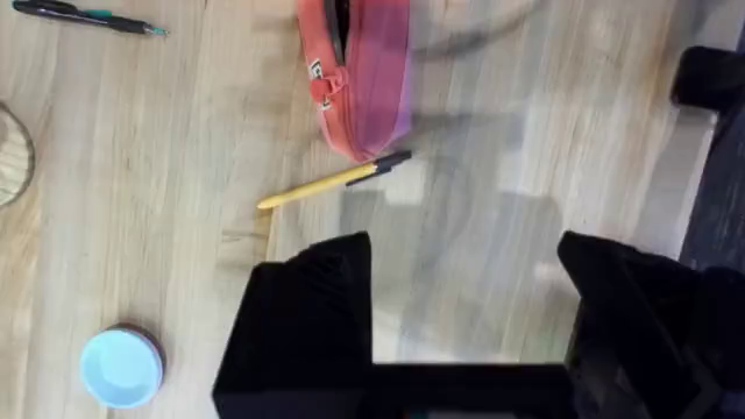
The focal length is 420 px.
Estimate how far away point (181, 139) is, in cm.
39.4
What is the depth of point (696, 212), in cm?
36.1
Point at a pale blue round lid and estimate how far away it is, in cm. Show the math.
Location: (120, 367)
Edges: (93, 336), (153, 396)
Apparent size = √((153 − 93)² + (396 − 336)²) = 85 px
True size ≈ 8.1 cm
Depth = focal length × true size ÷ apparent size = 420 × 8.1 ÷ 85 = 40.0 cm
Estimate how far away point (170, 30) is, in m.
0.38
